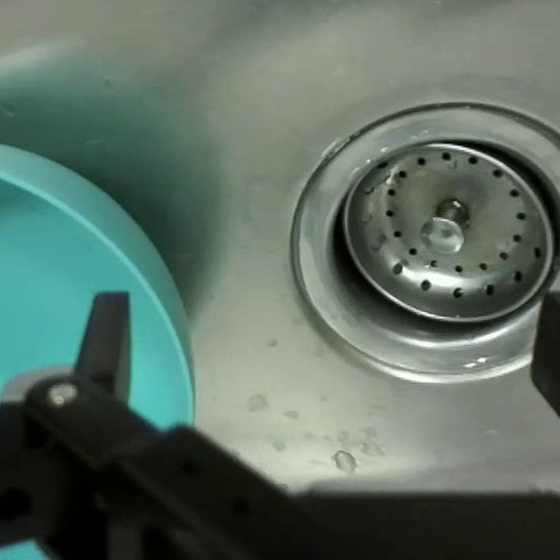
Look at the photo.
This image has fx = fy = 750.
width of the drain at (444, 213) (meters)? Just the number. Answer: 0.08
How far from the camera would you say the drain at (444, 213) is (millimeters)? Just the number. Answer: 294
